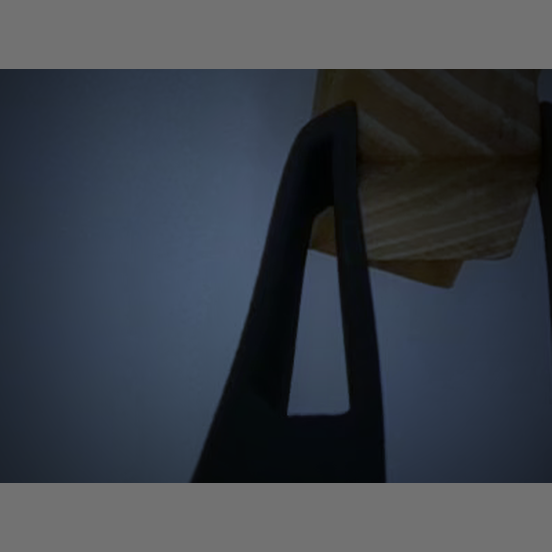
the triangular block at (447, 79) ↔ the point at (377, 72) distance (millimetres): 10
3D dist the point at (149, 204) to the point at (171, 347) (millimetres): 33
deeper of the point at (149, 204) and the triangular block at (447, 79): point at (149, 204)
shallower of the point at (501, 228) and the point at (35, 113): point at (501, 228)
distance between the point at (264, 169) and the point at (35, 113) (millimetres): 47
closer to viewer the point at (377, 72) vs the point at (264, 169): point at (377, 72)
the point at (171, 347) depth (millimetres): 201
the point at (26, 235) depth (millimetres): 193
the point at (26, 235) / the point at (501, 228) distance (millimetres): 105
